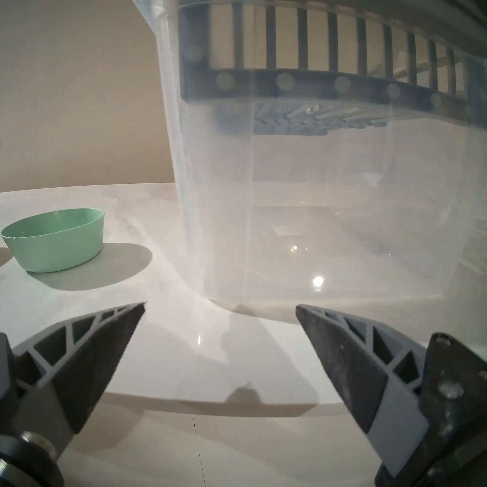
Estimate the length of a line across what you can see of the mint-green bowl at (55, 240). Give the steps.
True size ~ 9.8 cm
Opposite edges: (10, 249), (102, 231)
Size in pixels = sqrt((102 - 10)**2 + (249 - 231)**2) = 94 px
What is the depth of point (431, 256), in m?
0.171
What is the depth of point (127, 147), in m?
1.122
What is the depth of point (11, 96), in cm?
100.7
